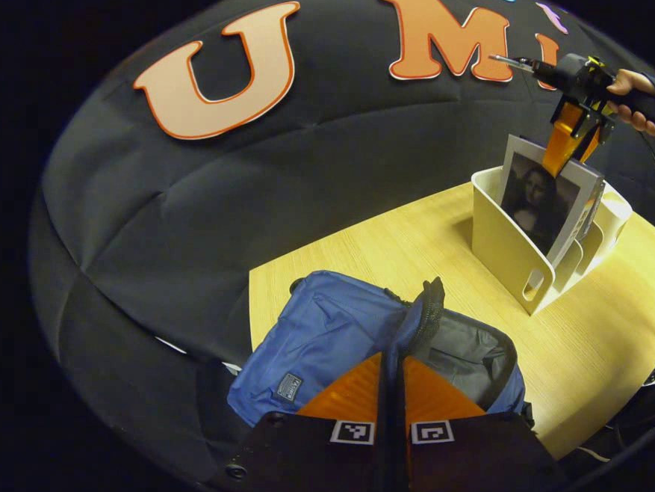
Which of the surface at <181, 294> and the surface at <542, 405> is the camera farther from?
I think the surface at <181, 294>.

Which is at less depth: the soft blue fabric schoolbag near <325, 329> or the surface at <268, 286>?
That would be the soft blue fabric schoolbag near <325, 329>.

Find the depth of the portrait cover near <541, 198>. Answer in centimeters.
Approximately 23 cm.

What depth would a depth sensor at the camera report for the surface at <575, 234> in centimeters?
Somewhere near 20 cm.

